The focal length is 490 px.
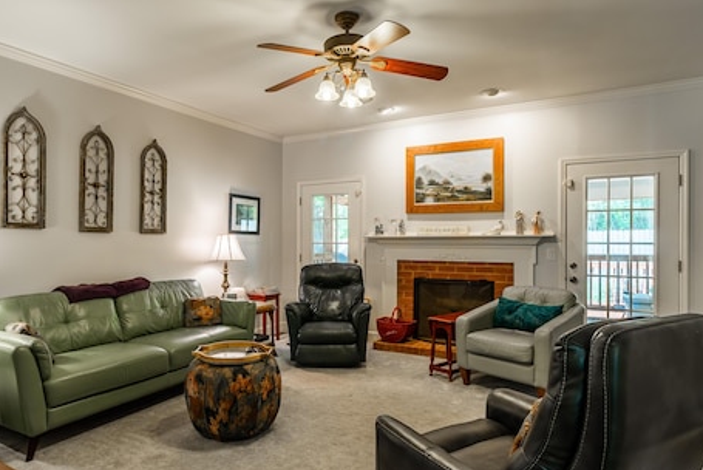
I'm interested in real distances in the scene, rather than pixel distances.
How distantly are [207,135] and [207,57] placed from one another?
169cm

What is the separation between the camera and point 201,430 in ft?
9.37

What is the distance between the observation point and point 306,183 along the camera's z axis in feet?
20.8

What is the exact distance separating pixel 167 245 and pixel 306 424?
2498mm

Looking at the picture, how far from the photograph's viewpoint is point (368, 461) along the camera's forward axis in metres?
2.69

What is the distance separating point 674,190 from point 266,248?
432cm

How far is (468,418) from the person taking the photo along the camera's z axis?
3.44 meters

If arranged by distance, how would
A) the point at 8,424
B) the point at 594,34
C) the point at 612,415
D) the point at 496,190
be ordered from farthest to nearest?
the point at 496,190 → the point at 594,34 → the point at 8,424 → the point at 612,415

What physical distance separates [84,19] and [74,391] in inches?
91.4

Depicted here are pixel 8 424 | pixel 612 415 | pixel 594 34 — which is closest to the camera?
pixel 612 415

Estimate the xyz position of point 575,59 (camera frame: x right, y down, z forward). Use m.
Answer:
(1.73, -1.36, 3.95)

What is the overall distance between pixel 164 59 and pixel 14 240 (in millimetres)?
1773

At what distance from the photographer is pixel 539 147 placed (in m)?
5.11

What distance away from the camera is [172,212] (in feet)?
15.8

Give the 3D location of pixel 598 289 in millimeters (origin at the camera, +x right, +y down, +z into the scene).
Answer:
(2348, 528, 4848)

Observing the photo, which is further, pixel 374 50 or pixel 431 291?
pixel 431 291

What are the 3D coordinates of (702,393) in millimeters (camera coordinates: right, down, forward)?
(888, 404, 1307)

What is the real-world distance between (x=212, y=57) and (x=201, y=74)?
0.42m

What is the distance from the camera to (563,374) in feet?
4.07

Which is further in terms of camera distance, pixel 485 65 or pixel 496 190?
pixel 496 190

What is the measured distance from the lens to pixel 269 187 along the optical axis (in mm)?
6280

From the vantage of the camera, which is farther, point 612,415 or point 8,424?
point 8,424

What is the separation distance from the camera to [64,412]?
8.99 feet
